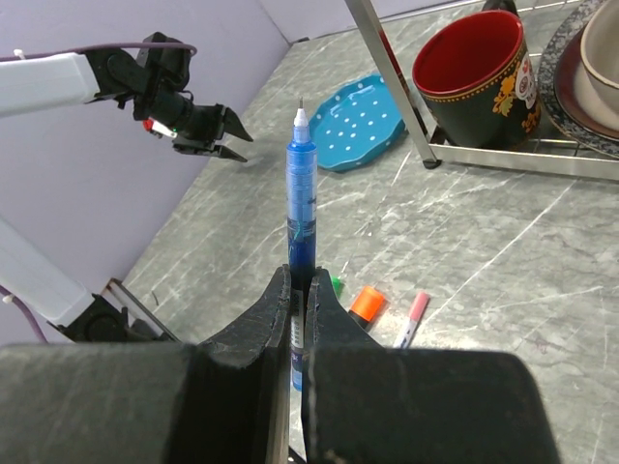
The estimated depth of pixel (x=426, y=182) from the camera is 48.2 cm.
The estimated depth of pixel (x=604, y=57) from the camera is 34.3 cm.
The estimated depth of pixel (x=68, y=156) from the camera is 70.7 cm.
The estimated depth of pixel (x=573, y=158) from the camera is 35.2 cm.
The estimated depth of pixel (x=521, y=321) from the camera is 33.7 cm.
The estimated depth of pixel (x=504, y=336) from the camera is 33.8 cm.
